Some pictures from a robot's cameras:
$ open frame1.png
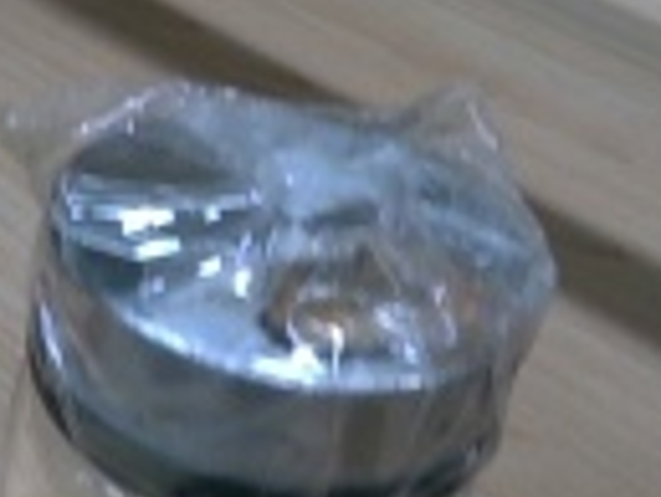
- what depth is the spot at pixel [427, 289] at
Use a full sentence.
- From the lens, the spot at pixel [427, 289] is about 0.113 metres away.
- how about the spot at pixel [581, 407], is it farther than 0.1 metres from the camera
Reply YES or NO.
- YES
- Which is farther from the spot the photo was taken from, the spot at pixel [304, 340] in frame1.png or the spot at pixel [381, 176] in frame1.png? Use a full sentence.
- In terms of distance to the camera, between the spot at pixel [304, 340] in frame1.png and the spot at pixel [381, 176] in frame1.png the larger belongs to the spot at pixel [381, 176] in frame1.png.
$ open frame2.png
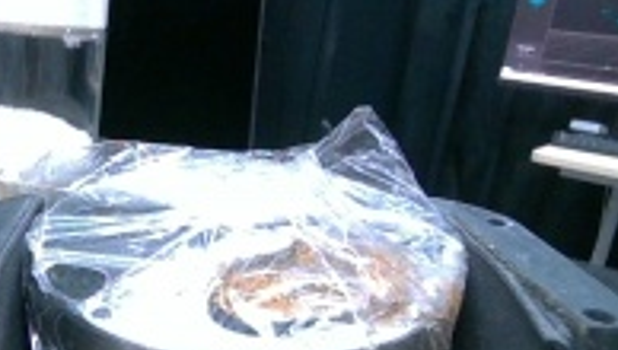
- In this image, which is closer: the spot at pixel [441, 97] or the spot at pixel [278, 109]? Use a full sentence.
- Between the spot at pixel [441, 97] and the spot at pixel [278, 109], the one closer to the camera is the spot at pixel [278, 109].
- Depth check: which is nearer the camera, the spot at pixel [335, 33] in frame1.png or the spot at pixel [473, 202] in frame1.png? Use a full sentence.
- Comparing the spot at pixel [335, 33] in frame1.png with the spot at pixel [473, 202] in frame1.png, the nearer to the camera is the spot at pixel [473, 202] in frame1.png.
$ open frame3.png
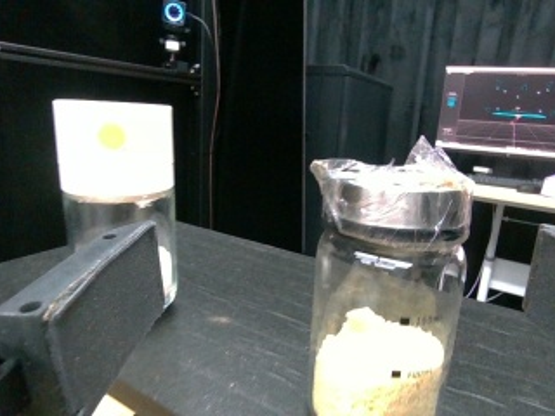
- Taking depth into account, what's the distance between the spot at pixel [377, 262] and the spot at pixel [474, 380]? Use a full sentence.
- The vector from the spot at pixel [377, 262] to the spot at pixel [474, 380] has a length of 0.116 metres.
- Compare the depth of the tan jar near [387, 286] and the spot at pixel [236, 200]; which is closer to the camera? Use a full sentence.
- Between the tan jar near [387, 286] and the spot at pixel [236, 200], the one more in the foreground is the tan jar near [387, 286].
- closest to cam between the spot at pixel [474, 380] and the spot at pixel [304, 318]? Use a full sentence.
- Of the spot at pixel [474, 380] and the spot at pixel [304, 318], nearest the camera position is the spot at pixel [474, 380].
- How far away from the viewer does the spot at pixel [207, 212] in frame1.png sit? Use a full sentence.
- The distance from the camera to the spot at pixel [207, 212] in frame1.png is 0.118 metres.
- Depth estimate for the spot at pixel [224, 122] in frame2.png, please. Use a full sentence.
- The spot at pixel [224, 122] in frame2.png has a depth from the camera of 1.536 metres.
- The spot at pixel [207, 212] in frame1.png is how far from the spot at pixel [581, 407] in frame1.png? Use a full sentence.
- Between the spot at pixel [581, 407] in frame1.png and the spot at pixel [207, 212] in frame1.png, the distance is 0.186 metres.
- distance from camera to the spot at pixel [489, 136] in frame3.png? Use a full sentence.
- In camera coordinates, the spot at pixel [489, 136] in frame3.png has a depth of 1.522 metres.
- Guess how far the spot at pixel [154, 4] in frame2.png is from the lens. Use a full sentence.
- In camera coordinates, the spot at pixel [154, 4] in frame2.png has a depth of 1.517 metres.
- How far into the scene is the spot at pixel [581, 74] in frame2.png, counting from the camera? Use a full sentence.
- Relative to the camera, the spot at pixel [581, 74] in frame2.png sits at a depth of 1.750 metres.
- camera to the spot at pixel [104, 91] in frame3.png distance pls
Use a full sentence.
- The photo places the spot at pixel [104, 91] in frame3.png at a depth of 1.191 metres.
